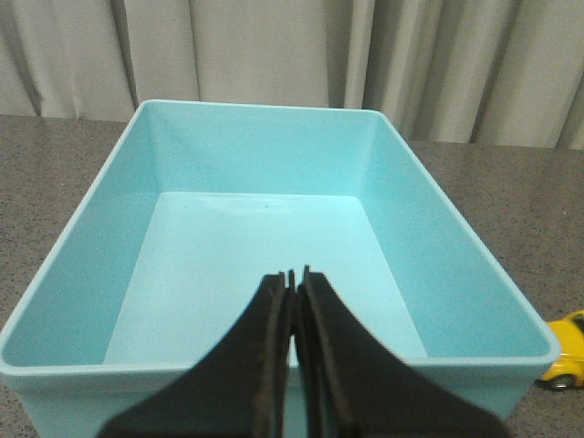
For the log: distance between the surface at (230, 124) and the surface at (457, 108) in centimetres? They're about 37.0 cm apart.
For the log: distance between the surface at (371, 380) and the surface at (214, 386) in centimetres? They're about 2.4 cm apart.
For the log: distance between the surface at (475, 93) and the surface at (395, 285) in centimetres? They're about 39.3 cm apart.
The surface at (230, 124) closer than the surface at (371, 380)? no
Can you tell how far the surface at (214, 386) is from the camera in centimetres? About 6.6 cm.
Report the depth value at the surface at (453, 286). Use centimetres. It's about 28.1 cm away.
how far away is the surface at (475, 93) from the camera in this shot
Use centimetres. Approximately 64.5 cm.
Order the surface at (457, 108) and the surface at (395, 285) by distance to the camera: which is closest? The surface at (395, 285) is the nearer one.
